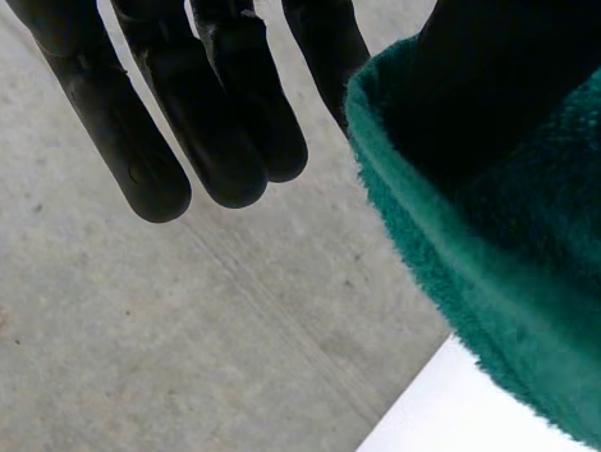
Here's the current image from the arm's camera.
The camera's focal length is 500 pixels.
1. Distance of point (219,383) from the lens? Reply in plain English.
The z-distance from the camera to point (219,383) is 614 mm.
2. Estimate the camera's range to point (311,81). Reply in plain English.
Seen from the camera, point (311,81) lies at a depth of 762 mm.
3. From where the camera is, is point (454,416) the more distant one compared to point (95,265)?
no
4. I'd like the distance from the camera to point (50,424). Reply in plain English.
Seen from the camera, point (50,424) lies at a depth of 556 mm.
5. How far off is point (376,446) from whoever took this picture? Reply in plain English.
The camera sees point (376,446) at a depth of 602 mm.
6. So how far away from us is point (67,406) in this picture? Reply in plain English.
In camera coordinates, point (67,406) has a depth of 565 mm.
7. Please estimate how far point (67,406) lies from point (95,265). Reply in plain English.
distance from point (67,406) to point (95,265) is roughly 163 mm
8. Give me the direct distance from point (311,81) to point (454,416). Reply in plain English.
Point (311,81) and point (454,416) are 503 mm apart.
